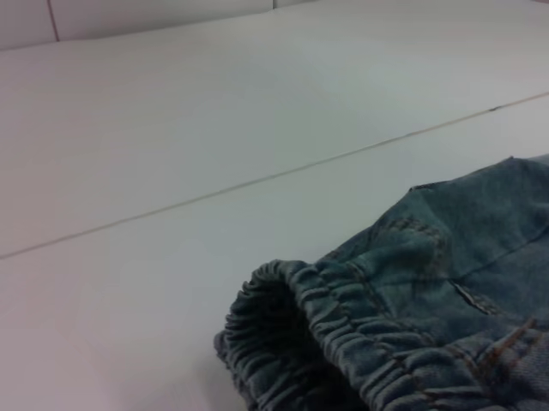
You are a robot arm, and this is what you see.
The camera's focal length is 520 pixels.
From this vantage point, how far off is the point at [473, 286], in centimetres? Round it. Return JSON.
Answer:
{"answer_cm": 30}
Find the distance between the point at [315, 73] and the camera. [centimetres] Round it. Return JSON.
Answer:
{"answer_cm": 66}
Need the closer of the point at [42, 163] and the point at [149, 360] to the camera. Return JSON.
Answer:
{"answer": "point at [149, 360]"}
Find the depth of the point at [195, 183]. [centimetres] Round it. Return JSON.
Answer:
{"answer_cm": 43}
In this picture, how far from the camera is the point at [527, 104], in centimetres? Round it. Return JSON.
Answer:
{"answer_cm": 54}
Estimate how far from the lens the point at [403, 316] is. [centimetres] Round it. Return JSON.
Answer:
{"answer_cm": 27}
